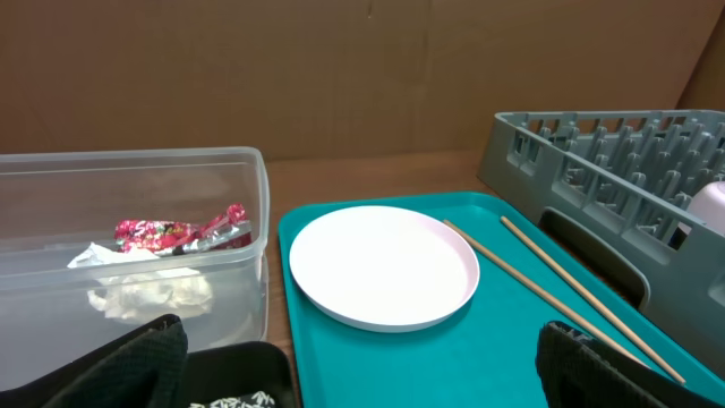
Input: I'm trying to aim at the teal tray at (454, 364) — tell me the sideways and up/down shift.
Output: The move is 7.1 cm right and 16.6 cm down.
Input: How far is the teal tray at (454, 364) beyond where the jaws currently end, along the gripper axis?
Output: Close to 13.2 cm.
